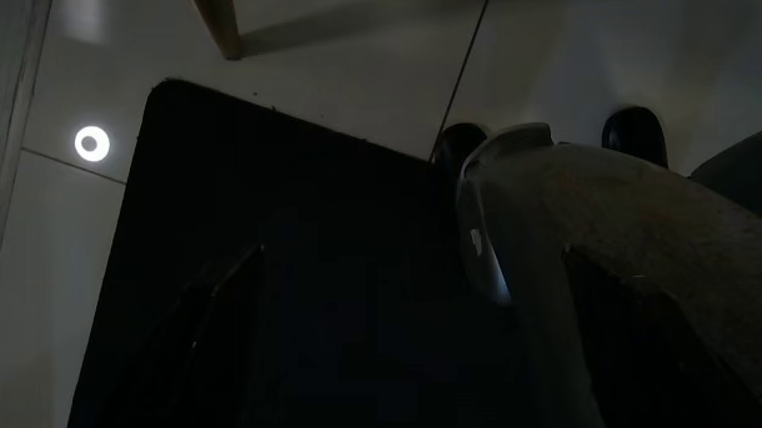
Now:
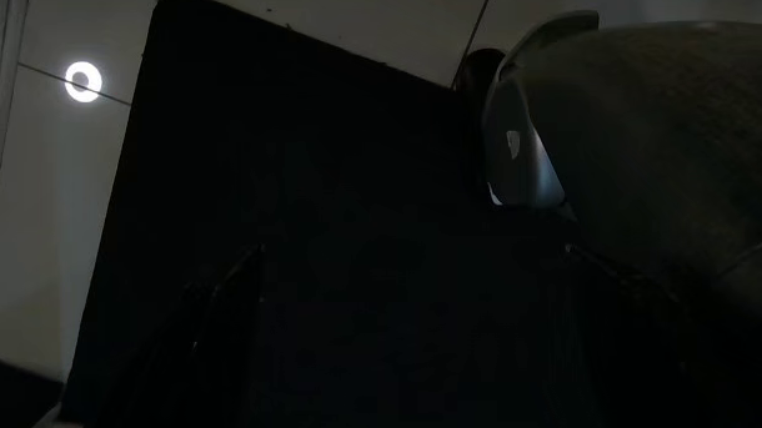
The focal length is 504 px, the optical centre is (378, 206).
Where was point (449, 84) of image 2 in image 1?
[427, 157]
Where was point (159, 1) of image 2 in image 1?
[153, 89]
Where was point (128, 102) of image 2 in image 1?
[123, 182]
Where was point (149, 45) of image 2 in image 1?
[143, 129]
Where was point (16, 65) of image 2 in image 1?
[20, 150]
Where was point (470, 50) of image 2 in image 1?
[446, 125]
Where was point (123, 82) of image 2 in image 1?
[119, 162]
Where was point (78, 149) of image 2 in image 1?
[75, 227]
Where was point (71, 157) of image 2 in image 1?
[69, 235]
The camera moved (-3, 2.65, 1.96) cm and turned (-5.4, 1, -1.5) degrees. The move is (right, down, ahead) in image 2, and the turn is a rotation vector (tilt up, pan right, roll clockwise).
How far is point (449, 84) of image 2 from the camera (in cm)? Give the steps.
Same point in image 1: (427, 157)
Lens distortion: small
Corrected for the turn = (427, 157) rotated by (5.4, -1, 1.5) degrees = (421, 110)
Parallax in x = 421 - 449 = -28 px
Pixels from centre = 421 - 378 = 43 px
Depth = (focal length · move right - pixels from centre · move ahead) / parallax = (504 · (-3) - 43 · 1.96) / (-28) = (-1512 - 84.28) / (-28) = -1596.28 / (-28) = 57.0 cm
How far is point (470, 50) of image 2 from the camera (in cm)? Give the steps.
Same point in image 1: (446, 125)
Lens distortion: small
Corrected for the turn = (446, 125) rotated by (5.4, -1, 1.5) degrees = (441, 77)
Parallax in x = 441 - 470 = -29 px
Pixels from centre = 441 - 378 = 63 px
Depth = (focal length · move right - pixels from centre · move ahead) / parallax = (504 · (-3) - 63 · 1.96) / (-29) = (-1512 - 123.48) / (-29) = -1635.48 / (-29) = 56.4 cm
